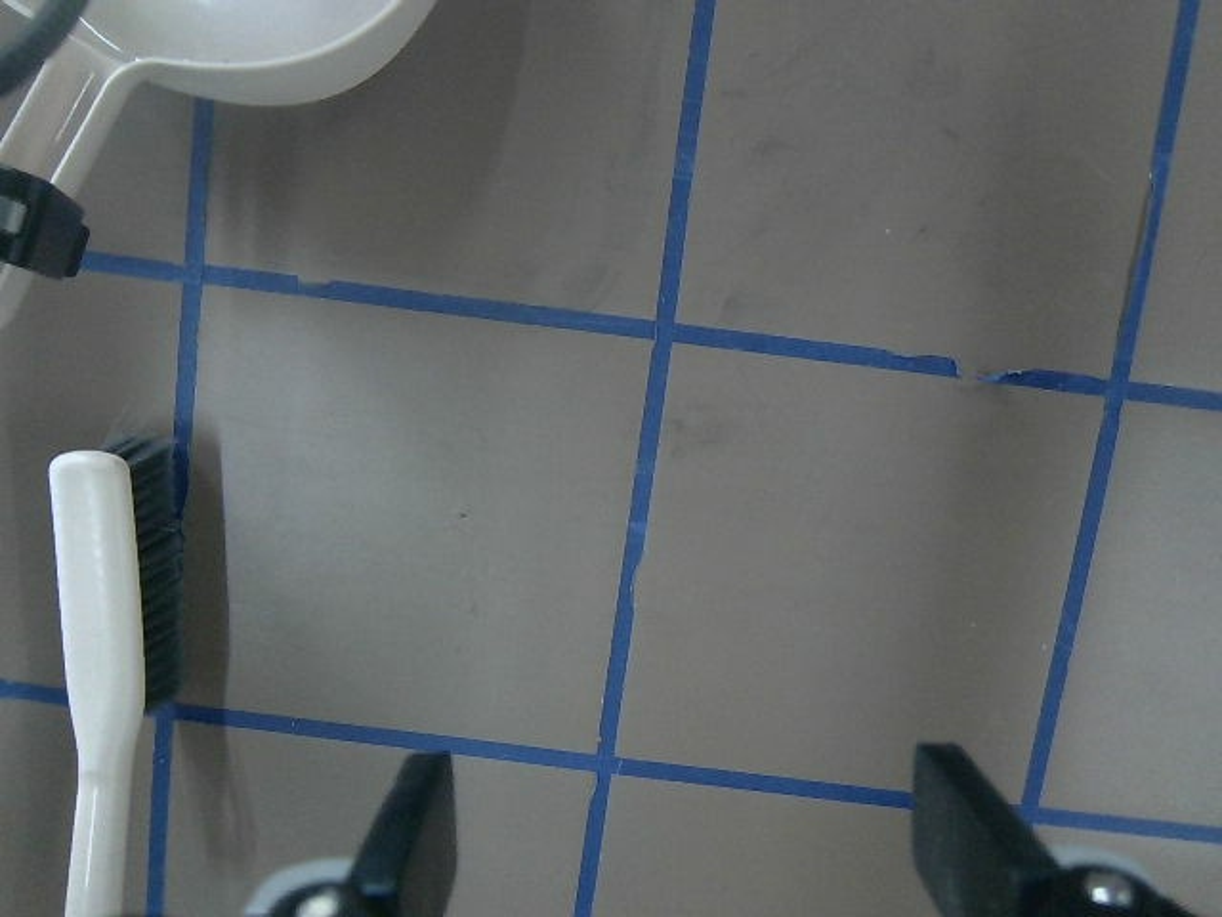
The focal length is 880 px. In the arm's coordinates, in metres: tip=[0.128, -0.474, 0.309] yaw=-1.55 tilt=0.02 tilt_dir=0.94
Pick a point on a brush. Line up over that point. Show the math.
Brush: pixel (111, 495)
Where the gripper would land: (648, 520)
Gap right in the picture ≈ -0.253 m
Gap up in the picture ≈ 0.023 m
Picture right, in the arm's axes = (cos(yaw), sin(yaw)) = (cos(-1.55), sin(-1.55)) = (0.021, -1.000)
Picture up, in the arm's axes = (-sin(yaw), cos(yaw)) = (1.000, 0.021)
Move = gap right × picture right + gap up × picture up = -0.253 × (0.021, -1.000) + 0.023 × (1.000, 0.021) = (0.018, 0.253) m
Target = tip + move = (0.128, -0.474) + (0.018, 0.253) = (0.146, -0.221) m
Length of the move = √(0.018² + 0.253²) = 0.254 m
Already lined up (within 0.02 m)? 0.254 ≥ 0.02, so no
